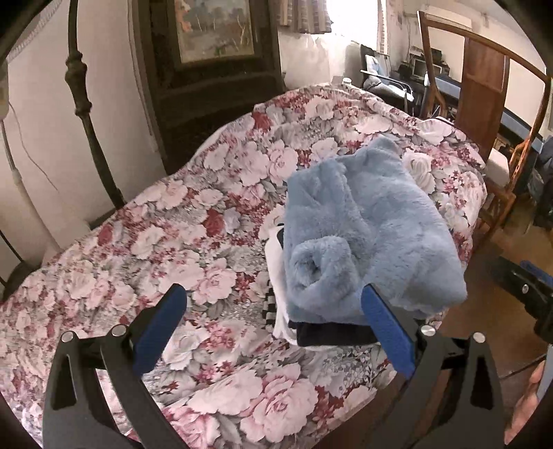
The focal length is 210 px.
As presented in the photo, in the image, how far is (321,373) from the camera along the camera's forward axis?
21.9cm

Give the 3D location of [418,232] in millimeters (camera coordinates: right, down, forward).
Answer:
(131, 6, 157)

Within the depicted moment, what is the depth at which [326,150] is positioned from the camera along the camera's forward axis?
453mm

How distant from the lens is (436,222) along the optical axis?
167 mm

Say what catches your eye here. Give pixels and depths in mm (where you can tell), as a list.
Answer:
- dark metal headboard post [83,100]
- floral bedspread [173,235]: 492 mm
- dark garment [332,337]: 190 mm
- painting [211,38]
- wooden chair [484,114]
- fluffy light-blue garment [366,231]: 187 mm

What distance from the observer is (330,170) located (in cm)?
24.5

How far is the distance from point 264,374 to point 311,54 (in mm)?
1116

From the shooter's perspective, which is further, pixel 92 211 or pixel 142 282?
pixel 92 211

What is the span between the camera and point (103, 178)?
55.0 cm

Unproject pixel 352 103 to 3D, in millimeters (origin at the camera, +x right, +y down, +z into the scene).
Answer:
(221, -338, 481)

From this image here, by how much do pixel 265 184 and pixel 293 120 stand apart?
189 mm

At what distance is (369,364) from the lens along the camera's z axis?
0.714 feet

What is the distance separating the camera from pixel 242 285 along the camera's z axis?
1.369 ft

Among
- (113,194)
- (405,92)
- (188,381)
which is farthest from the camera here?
(405,92)

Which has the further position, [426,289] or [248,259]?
[248,259]

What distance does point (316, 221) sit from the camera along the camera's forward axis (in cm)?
19.8

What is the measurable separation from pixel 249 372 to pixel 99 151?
0.77m

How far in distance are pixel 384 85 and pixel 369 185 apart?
6.016 feet
